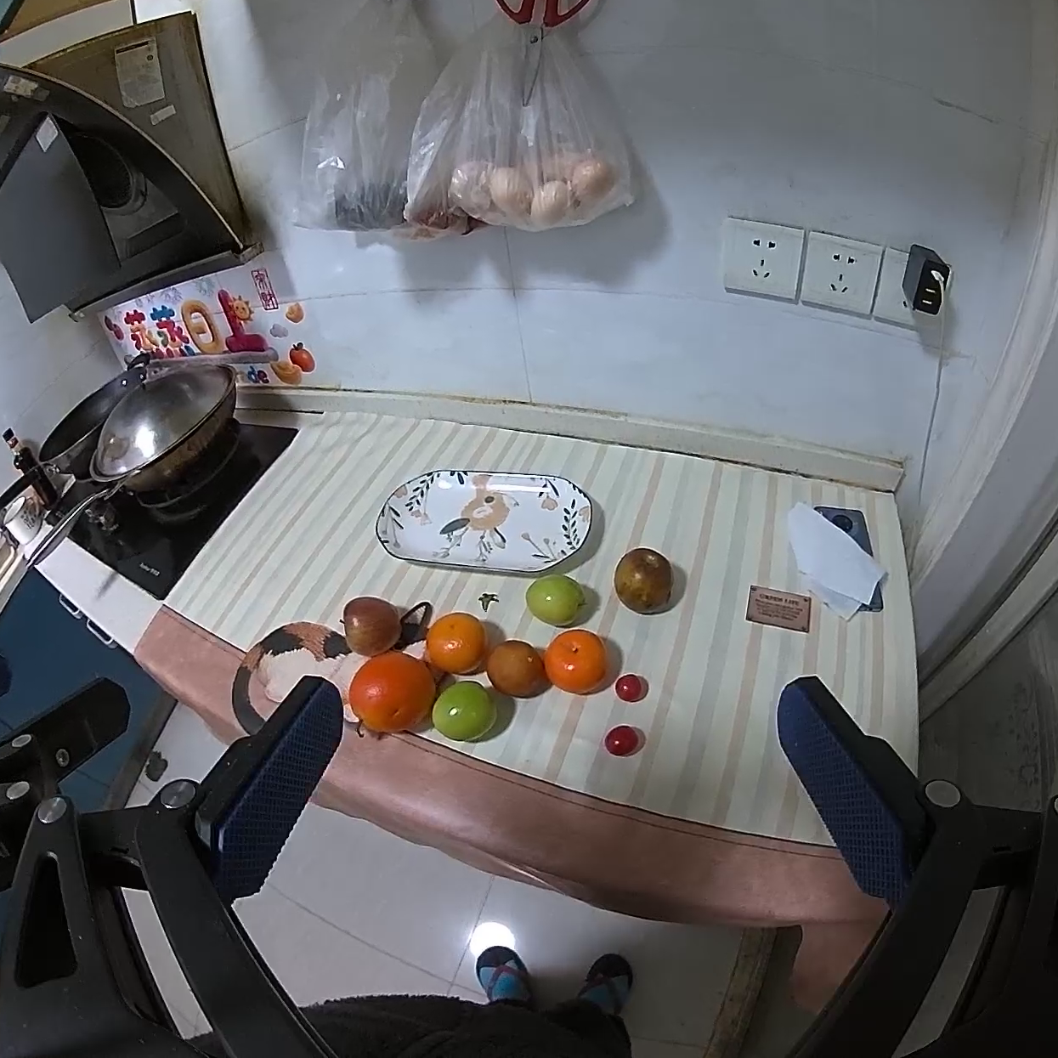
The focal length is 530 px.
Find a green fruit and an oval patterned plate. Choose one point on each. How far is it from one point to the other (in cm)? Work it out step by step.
Green fruit: pixel (461, 715), depth: about 45.4 cm
Oval patterned plate: pixel (447, 518), depth: about 67.4 cm
Difference in the image plane: about 19.2 cm
Depth difference = 67.4 - 45.4 = 22.0 cm
Distance = sqrt(difference in the image plane^2 + depth difference^2) = sqrt(19.2^2 + 22.0^2) = 29.2 cm
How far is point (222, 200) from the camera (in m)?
0.552
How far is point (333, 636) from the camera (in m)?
0.571
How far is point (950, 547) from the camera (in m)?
0.513
